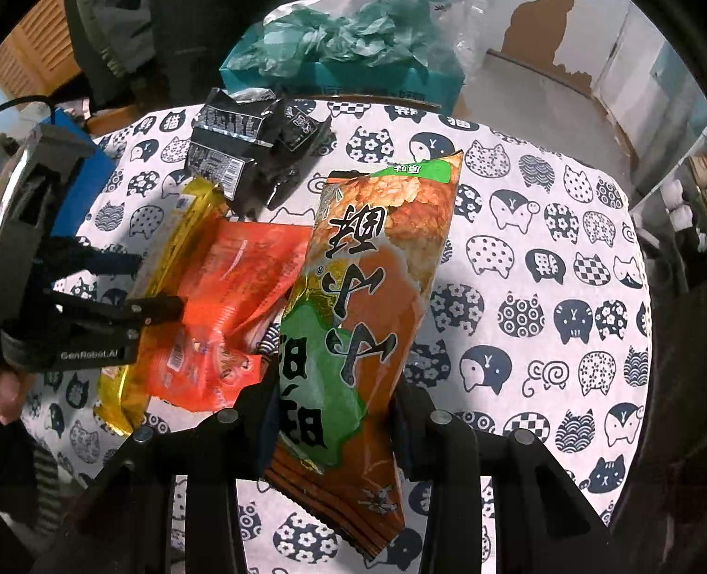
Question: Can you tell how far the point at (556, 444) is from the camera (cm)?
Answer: 15.0

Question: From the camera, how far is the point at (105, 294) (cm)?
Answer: 19.0

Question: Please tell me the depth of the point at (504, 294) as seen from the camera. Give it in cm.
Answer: 19.3

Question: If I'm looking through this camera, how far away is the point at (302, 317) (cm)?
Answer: 9.9

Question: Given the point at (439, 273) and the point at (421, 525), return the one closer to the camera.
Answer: point at (421, 525)

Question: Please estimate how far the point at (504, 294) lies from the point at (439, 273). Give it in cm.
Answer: 5.3

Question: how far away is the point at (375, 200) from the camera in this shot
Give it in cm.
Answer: 10.4

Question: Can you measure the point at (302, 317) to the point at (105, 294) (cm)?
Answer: 22.8

